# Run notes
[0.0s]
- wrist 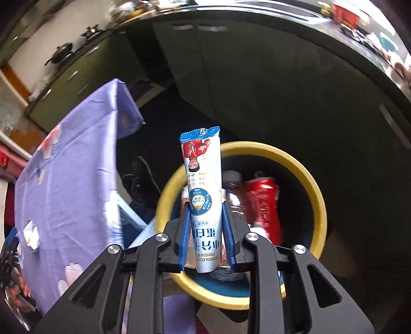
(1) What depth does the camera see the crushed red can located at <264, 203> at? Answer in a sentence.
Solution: The estimated depth of the crushed red can located at <264, 203> from the camera is 209 millimeters.
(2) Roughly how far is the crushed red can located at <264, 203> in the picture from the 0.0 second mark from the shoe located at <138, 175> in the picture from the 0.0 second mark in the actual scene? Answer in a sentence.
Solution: The direct distance between the crushed red can located at <264, 203> in the picture from the 0.0 second mark and the shoe located at <138, 175> in the picture from the 0.0 second mark works out to 610 millimeters.
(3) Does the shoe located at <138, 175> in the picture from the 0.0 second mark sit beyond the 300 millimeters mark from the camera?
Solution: yep
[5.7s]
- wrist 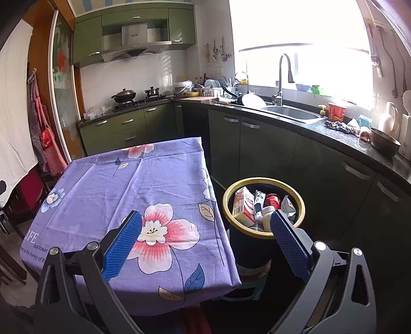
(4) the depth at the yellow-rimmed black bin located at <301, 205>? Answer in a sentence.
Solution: From where the picture was taken, the yellow-rimmed black bin located at <301, 205> is about 367 millimeters away.
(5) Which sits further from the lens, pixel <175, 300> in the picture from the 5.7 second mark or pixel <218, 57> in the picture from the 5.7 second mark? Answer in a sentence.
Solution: Of the two, pixel <218, 57> in the picture from the 5.7 second mark and pixel <175, 300> in the picture from the 5.7 second mark, the farther is pixel <218, 57> in the picture from the 5.7 second mark.
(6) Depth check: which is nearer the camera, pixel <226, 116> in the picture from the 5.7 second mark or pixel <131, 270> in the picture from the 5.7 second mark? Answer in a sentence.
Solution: Checking pixel <226, 116> in the picture from the 5.7 second mark against pixel <131, 270> in the picture from the 5.7 second mark, the one with less depth is pixel <131, 270> in the picture from the 5.7 second mark.
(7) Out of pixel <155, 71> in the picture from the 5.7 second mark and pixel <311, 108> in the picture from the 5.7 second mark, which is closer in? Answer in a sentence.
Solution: Comparing how far pixel <155, 71> in the picture from the 5.7 second mark and pixel <311, 108> in the picture from the 5.7 second mark are from the camera, the nearer is pixel <311, 108> in the picture from the 5.7 second mark.
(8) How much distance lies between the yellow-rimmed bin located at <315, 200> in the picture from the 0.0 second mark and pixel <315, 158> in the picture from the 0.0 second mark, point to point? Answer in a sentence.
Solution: Pixel <315, 158> in the picture from the 0.0 second mark lies at a distance from the yellow-rimmed bin located at <315, 200> in the picture from the 0.0 second mark of about 408 millimeters.
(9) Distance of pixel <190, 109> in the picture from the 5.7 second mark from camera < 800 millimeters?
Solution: nope
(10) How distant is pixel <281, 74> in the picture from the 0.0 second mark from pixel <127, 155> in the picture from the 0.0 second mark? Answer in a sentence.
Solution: In the real scene, pixel <127, 155> in the picture from the 0.0 second mark and pixel <281, 74> in the picture from the 0.0 second mark are separated by 1126 millimeters, point to point.
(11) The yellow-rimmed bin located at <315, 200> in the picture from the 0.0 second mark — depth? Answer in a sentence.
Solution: The depth of the yellow-rimmed bin located at <315, 200> in the picture from the 0.0 second mark is 174 millimeters.
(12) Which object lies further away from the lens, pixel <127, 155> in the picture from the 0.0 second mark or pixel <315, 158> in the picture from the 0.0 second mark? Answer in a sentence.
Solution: Of pixel <127, 155> in the picture from the 0.0 second mark and pixel <315, 158> in the picture from the 0.0 second mark, the one sitting further away is pixel <127, 155> in the picture from the 0.0 second mark.
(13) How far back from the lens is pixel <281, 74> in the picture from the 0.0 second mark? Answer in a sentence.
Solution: Pixel <281, 74> in the picture from the 0.0 second mark appears at a camera distance of 353 millimeters.
